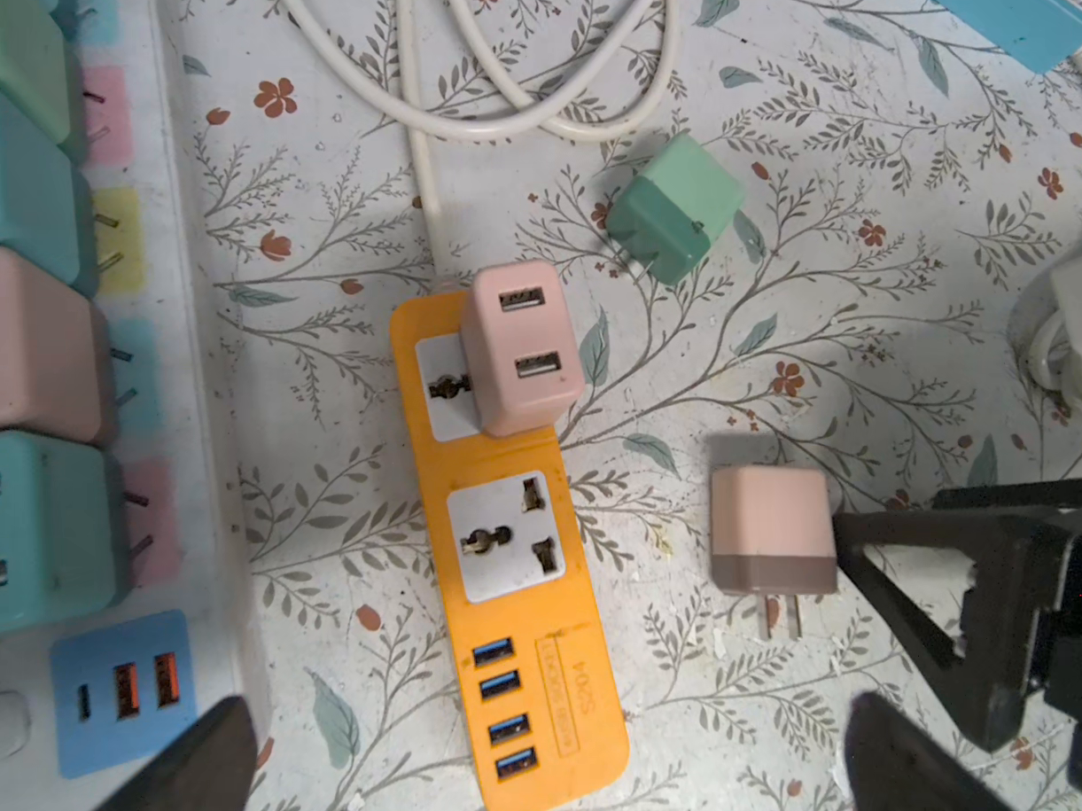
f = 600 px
### If you edit the photo so the orange power strip at (508, 556) and the mint green plug trade places, would the mint green plug then be on the left or right of the orange power strip at (508, 556)?
Left

### Would it be false to say the long white power strip at (162, 134) is to the left of the mint green plug from the camera's view?
No

### Reading the picture like a line of English text, which of the orange power strip at (508, 556) or the long white power strip at (162, 134) would you reach last?
The orange power strip

